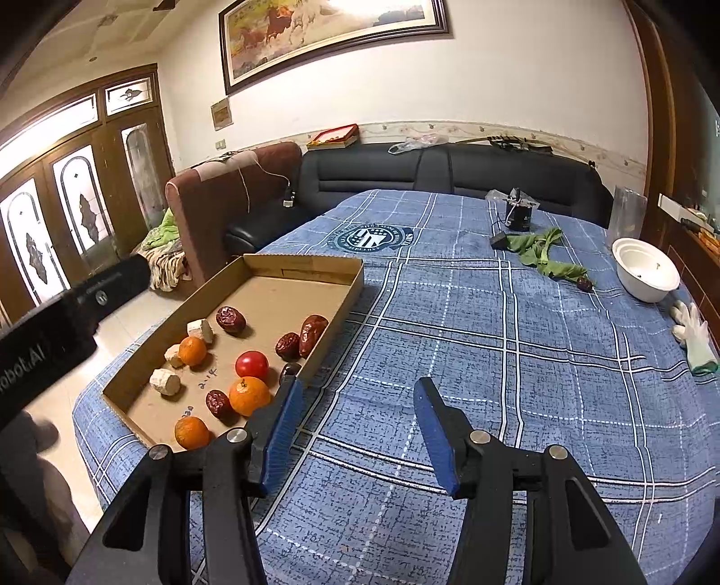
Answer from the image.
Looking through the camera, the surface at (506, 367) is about 23 centimeters away.
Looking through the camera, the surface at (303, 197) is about 160 centimeters away.
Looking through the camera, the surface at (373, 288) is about 36 centimeters away.
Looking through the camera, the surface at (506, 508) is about 5 centimeters away.
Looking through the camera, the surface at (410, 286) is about 35 centimeters away.
